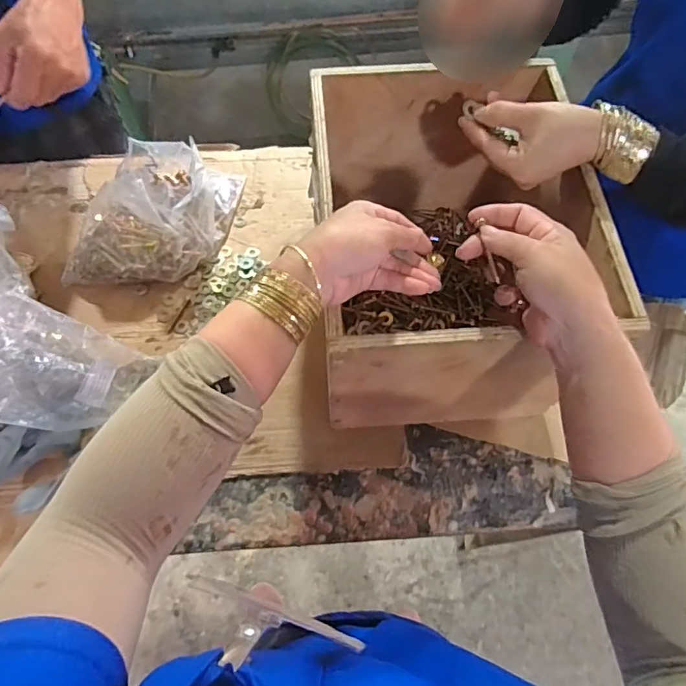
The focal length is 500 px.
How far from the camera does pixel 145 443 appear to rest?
0.916ft

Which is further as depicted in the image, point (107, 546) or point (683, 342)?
point (683, 342)

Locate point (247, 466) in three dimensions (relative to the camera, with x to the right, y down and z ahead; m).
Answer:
(-0.112, 0.144, 0.589)

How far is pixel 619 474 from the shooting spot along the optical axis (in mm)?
315

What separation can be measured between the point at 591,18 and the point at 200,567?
136.9cm

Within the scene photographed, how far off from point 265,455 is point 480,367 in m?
0.28

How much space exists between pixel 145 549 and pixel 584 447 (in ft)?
0.92

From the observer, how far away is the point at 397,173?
0.67 m

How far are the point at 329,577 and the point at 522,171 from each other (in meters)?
1.14

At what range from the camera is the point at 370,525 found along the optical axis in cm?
56.8

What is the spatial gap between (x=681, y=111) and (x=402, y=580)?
114.6 centimetres

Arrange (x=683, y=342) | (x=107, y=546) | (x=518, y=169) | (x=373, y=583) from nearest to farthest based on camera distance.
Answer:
(x=107, y=546) → (x=518, y=169) → (x=683, y=342) → (x=373, y=583)

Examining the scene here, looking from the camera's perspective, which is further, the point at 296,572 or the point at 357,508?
the point at 296,572

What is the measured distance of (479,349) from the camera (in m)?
0.41

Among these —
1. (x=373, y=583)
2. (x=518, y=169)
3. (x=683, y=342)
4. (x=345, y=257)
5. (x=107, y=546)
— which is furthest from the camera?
(x=373, y=583)

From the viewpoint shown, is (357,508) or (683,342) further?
(683,342)

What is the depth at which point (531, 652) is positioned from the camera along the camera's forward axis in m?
1.21

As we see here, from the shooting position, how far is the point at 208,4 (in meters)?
1.36

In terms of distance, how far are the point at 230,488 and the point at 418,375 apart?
274mm

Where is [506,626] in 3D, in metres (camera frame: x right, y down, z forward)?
(0.403, 0.699, 1.237)

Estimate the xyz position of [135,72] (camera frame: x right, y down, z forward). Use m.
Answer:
(-0.779, -1.015, 1.887)

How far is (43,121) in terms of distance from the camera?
774 millimetres

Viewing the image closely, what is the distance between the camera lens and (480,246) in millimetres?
394
